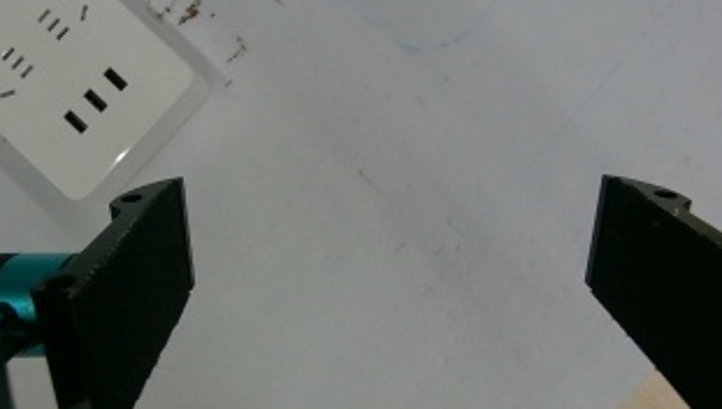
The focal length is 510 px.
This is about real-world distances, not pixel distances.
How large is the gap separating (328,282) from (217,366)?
72 millimetres

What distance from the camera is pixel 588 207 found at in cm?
26.8

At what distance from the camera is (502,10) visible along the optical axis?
0.864ft

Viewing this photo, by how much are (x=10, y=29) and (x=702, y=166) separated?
0.354m

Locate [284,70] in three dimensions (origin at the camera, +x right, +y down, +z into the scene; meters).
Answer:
(-0.041, -0.071, 0.262)

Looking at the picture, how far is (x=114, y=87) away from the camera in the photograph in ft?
0.757

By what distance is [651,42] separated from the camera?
266mm

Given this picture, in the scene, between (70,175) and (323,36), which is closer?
(70,175)

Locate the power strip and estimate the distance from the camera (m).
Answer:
(8, 24), 0.228 m

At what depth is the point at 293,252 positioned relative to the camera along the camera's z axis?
0.263 m

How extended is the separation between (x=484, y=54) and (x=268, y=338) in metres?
0.186

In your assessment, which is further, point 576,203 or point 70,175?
point 576,203

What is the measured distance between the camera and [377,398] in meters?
0.266

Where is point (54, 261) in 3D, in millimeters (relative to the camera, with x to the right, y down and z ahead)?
(-46, 9, 74)

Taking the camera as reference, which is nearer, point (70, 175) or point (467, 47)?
point (70, 175)

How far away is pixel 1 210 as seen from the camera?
0.851 ft

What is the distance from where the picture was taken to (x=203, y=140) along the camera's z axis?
261 millimetres
